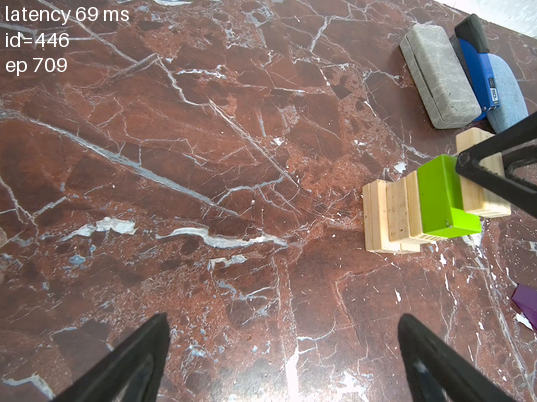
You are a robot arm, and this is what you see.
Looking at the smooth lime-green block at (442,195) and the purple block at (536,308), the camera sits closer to the smooth lime-green block.
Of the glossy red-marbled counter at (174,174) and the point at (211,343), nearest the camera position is the point at (211,343).
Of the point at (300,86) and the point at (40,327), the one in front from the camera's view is the point at (40,327).
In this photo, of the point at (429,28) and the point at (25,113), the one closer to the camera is the point at (25,113).
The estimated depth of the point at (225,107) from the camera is 0.275 m.
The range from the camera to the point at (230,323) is 0.213 m.
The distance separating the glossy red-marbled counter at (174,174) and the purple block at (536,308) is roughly 0.461 m.
